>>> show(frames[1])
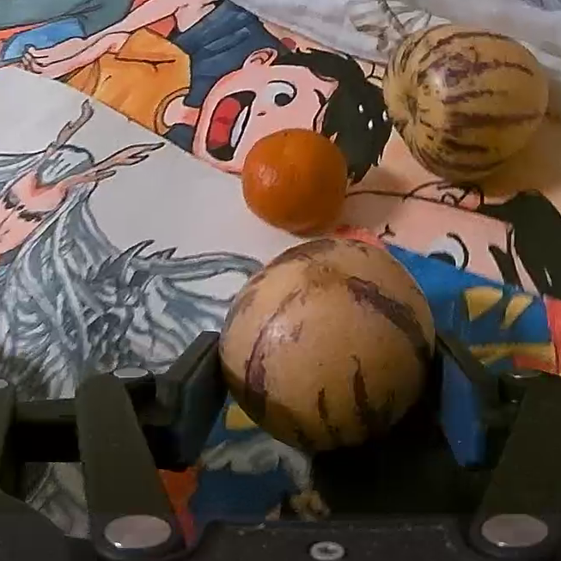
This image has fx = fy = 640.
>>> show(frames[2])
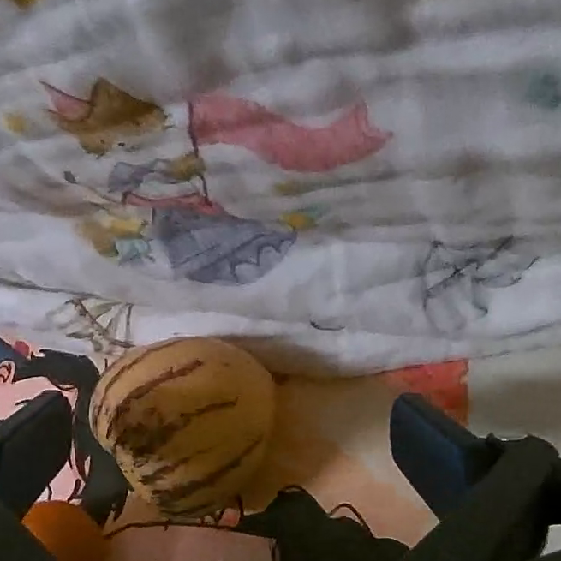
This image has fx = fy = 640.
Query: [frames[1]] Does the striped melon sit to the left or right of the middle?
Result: right
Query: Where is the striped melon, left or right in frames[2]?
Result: left
